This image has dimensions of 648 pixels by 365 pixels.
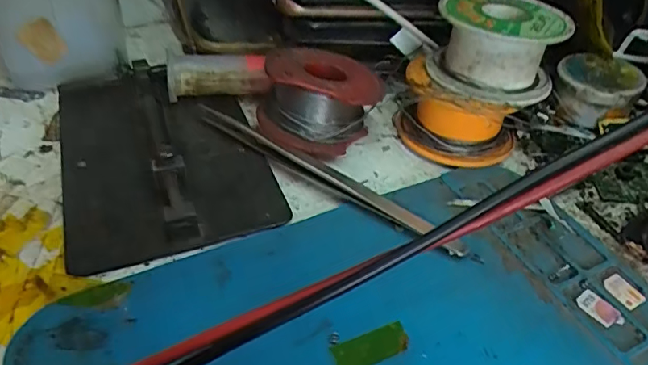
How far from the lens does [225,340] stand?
12.7cm

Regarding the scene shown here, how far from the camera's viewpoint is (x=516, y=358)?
156 millimetres

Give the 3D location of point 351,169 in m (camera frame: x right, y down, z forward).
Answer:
(0.011, -0.005, 0.216)

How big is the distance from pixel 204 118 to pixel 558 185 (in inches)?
6.18

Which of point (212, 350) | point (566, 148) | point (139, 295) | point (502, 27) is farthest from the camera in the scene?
point (566, 148)

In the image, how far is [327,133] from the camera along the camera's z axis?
0.215m

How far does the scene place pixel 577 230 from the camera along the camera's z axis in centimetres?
19.6

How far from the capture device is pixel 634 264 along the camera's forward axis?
0.613 ft

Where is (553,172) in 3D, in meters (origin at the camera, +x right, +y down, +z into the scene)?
(0.055, -0.002, 0.122)

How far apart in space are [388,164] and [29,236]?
0.459ft

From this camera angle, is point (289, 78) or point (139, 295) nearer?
point (139, 295)

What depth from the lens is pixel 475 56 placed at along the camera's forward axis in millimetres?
204

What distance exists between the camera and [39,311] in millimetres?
159

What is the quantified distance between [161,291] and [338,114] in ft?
0.309

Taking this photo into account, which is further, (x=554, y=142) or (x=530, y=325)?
(x=554, y=142)

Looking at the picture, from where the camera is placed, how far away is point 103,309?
0.159 metres

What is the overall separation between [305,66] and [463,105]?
6.5cm

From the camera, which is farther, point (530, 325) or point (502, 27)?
point (502, 27)

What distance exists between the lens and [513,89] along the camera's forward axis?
0.206 m

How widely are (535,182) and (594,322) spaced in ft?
0.238

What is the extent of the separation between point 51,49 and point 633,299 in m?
0.270

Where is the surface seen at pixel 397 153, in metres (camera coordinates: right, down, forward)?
(0.033, -0.013, 0.227)

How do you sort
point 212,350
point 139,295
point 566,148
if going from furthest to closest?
1. point 566,148
2. point 139,295
3. point 212,350
